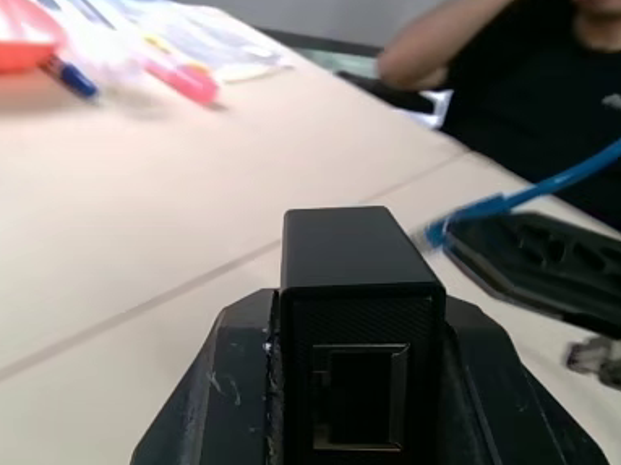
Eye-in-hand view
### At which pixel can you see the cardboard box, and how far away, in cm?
I can't tell, because I don't see any cardboard box.

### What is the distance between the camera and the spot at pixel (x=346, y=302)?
The camera is 7.7 cm from the spot at pixel (x=346, y=302).

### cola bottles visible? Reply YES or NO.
NO

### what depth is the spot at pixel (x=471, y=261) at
The depth is 18.7 cm.

